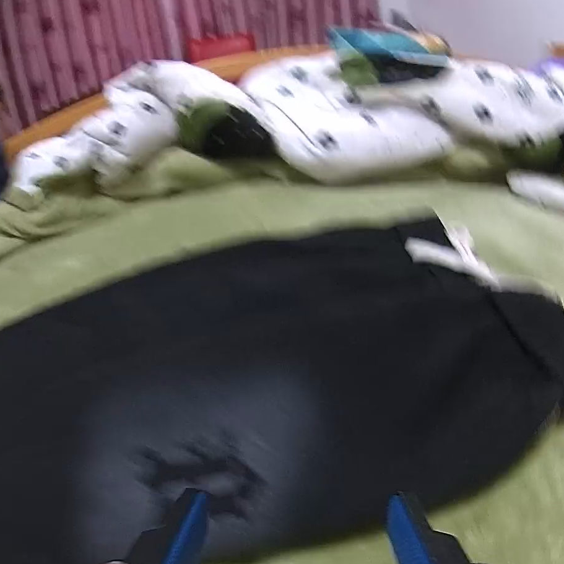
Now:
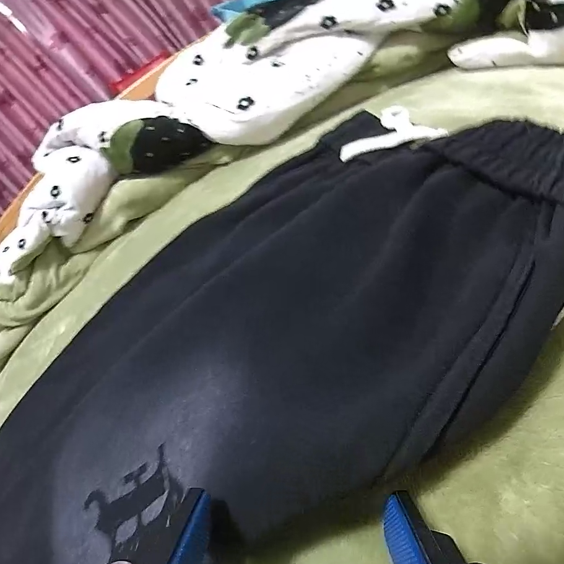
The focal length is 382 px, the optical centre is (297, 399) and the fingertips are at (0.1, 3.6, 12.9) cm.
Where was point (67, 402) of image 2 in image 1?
[88, 347]
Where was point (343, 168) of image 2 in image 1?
[410, 266]
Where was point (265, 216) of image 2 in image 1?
[327, 270]
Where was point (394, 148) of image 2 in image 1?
[456, 273]
